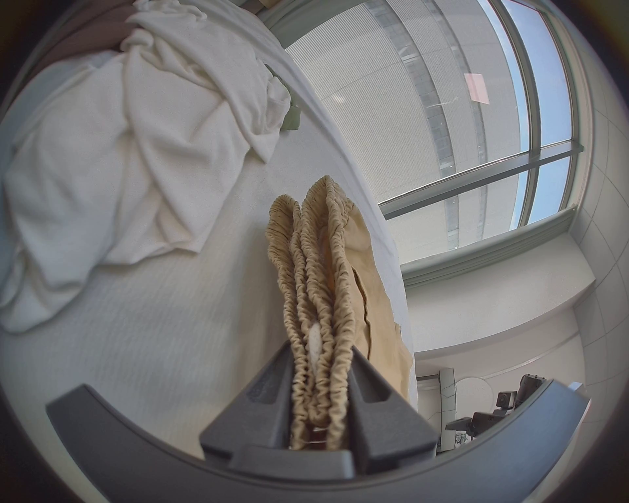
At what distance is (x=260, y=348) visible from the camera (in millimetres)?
98

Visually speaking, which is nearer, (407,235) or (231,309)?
(231,309)

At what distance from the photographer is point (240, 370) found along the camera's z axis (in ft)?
0.267

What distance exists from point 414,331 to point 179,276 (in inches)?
83.77

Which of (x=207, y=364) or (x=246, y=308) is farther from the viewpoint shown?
(x=246, y=308)

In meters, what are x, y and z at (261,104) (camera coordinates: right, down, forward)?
(-0.044, -0.124, 0.112)

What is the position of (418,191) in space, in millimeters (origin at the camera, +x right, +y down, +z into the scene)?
(851, -487, 1205)

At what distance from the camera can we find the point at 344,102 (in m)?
0.834

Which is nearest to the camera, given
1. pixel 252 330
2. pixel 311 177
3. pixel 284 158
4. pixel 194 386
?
pixel 194 386

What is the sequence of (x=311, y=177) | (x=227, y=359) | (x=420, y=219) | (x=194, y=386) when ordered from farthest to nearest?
(x=420, y=219) > (x=311, y=177) > (x=227, y=359) > (x=194, y=386)

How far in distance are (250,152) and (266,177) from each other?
0.094 ft

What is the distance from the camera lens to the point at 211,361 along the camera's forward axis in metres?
0.070

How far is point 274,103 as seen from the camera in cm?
12.9

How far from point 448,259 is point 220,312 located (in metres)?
1.949

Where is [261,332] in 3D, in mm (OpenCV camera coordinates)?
(-35, 54, 103)

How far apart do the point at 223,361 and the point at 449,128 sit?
5.076 ft

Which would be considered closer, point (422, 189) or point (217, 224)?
point (217, 224)

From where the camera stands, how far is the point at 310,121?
336 millimetres

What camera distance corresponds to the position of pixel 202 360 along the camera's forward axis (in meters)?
0.067

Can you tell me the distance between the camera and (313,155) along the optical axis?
27.6 cm

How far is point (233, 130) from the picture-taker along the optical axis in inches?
3.46

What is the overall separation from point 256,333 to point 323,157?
337 millimetres

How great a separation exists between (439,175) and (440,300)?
4.369ft
